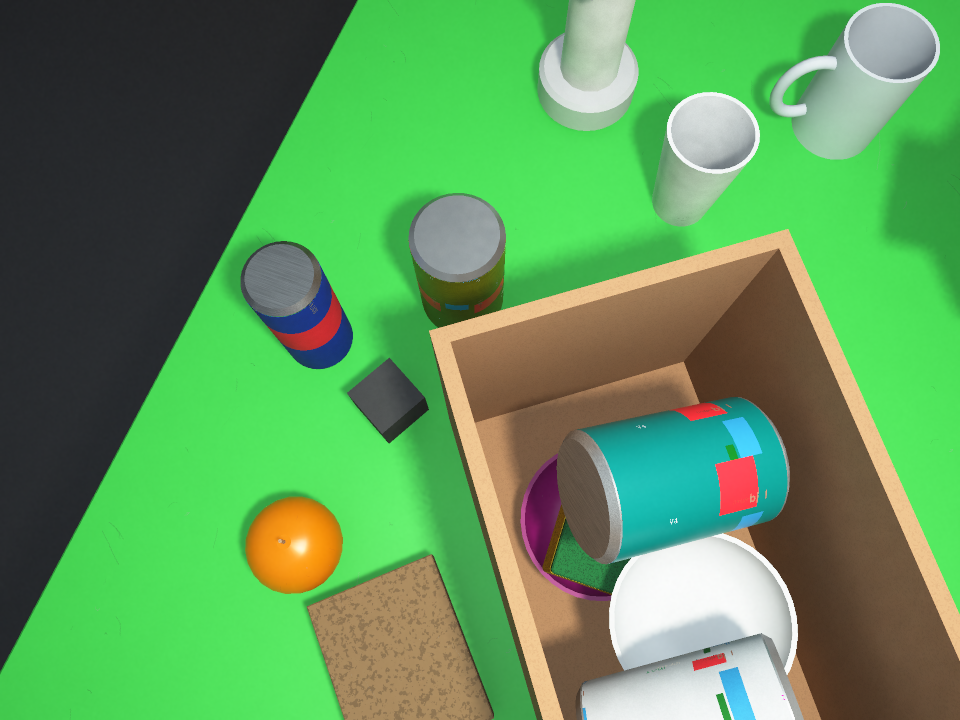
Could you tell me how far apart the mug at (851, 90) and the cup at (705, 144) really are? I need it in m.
Measured in 3D, the distance from the mug at (851, 90) to the cup at (705, 144) is 0.112 m.
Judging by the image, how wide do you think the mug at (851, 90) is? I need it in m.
A grasp on the mug at (851, 90) requires a jaw opening of about 0.070 m.
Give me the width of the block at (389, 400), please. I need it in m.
The width of the block at (389, 400) is 0.042 m.
